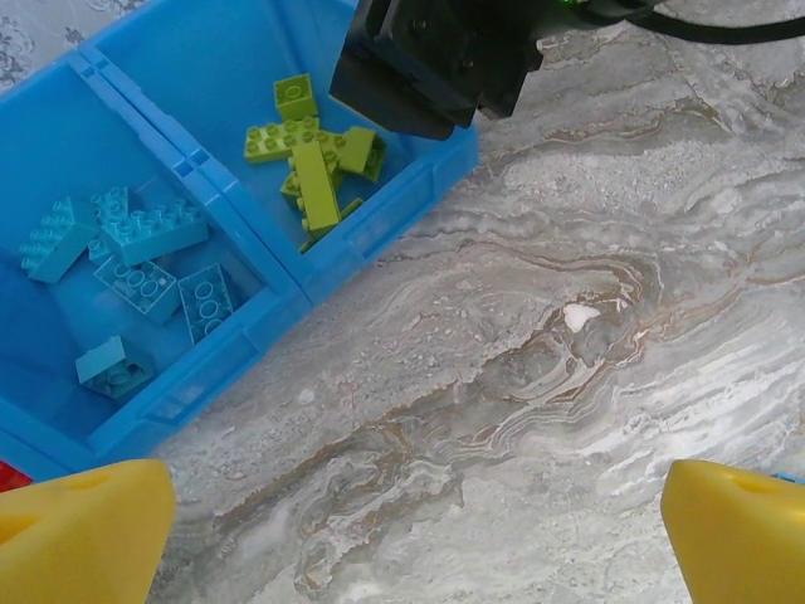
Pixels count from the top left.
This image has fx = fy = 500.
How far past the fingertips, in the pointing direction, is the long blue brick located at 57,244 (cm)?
28 cm
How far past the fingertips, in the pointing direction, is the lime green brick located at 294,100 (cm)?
38 cm
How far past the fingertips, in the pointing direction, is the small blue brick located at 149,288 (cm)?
25 cm
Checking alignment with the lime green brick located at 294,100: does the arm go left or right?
Left
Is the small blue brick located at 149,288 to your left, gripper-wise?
Yep
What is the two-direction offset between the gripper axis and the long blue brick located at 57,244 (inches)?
11 in left, 2 in down
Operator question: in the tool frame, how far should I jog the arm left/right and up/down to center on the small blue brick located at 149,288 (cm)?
19 cm left, 7 cm down
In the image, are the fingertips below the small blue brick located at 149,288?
Yep
